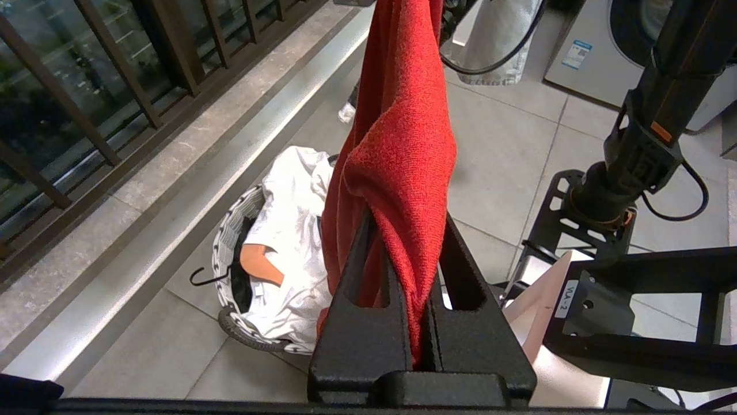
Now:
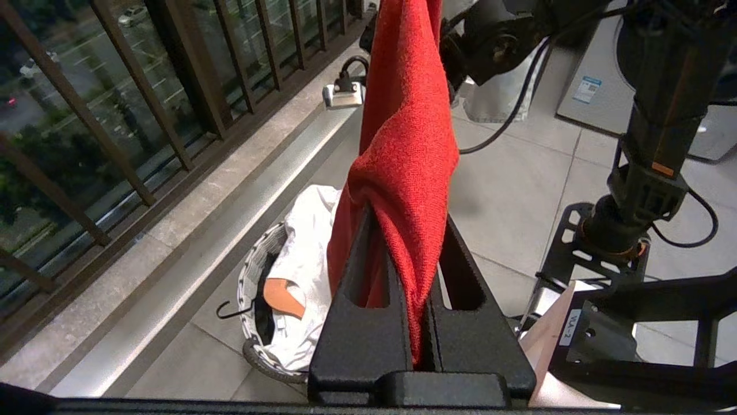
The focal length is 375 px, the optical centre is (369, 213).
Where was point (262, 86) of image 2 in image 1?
[236, 38]
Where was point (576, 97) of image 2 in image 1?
[565, 62]
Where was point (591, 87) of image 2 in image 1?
[581, 51]
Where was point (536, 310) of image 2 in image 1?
[523, 278]
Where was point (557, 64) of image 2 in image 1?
[547, 28]
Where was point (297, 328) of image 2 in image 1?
[276, 295]
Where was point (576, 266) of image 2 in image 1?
[562, 234]
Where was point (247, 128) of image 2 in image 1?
[221, 84]
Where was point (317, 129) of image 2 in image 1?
[297, 88]
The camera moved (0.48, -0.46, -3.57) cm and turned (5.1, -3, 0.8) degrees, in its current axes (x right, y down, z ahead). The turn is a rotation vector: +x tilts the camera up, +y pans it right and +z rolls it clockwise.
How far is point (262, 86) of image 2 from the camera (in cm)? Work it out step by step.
Same point in image 1: (236, 38)
Lens distortion: small
With the camera's turn undone = (236, 38) rotated by (-5.1, 3, -0.8) degrees = (260, 81)
Shift in y = 81 - 86 = -5 px, too small to triangulate
Estimated depth ≈ 115.6 cm
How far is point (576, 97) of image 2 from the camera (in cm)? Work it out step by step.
Same point in image 1: (565, 62)
Lens distortion: small
With the camera's turn undone = (565, 62) rotated by (-5.1, 3, -0.8) degrees = (582, 93)
Shift in x = 582 - 576 = 6 px, too small to triangulate
Estimated depth ≈ 148.0 cm
